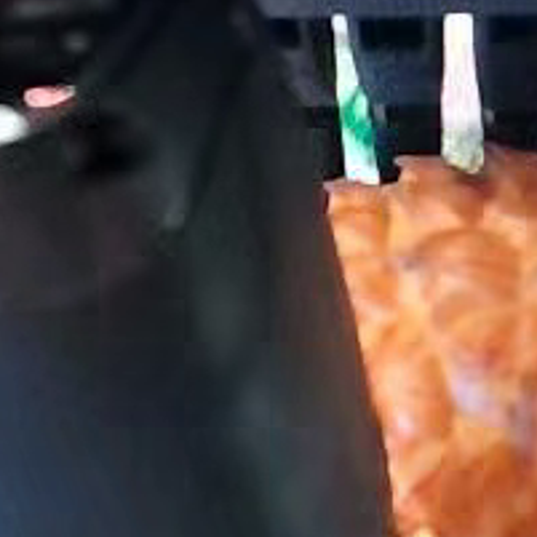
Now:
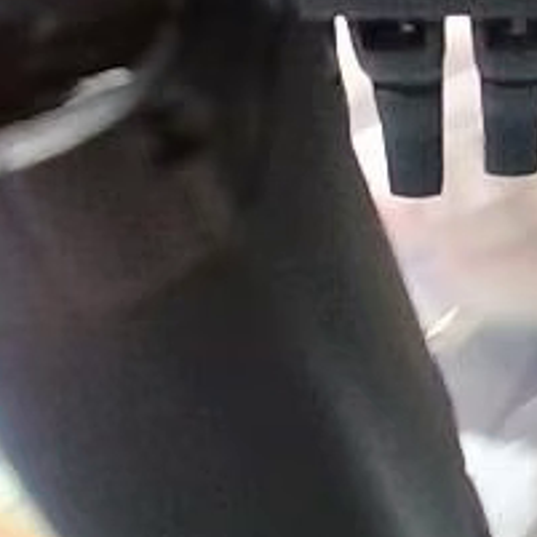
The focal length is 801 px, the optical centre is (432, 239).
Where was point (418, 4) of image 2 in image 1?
on the gripper
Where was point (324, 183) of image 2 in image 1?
on the gripper
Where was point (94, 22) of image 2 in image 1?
on the gripper
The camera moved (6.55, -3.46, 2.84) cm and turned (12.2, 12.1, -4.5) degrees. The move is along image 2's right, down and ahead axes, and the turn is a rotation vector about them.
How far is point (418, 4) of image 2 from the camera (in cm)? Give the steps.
Match in image 1: it moves with the camera, so can't triangulate
Depth ≈ 7.7 cm
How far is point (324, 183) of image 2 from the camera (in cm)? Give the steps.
Match in image 1: it moves with the camera, so can't triangulate
Depth ≈ 6.3 cm
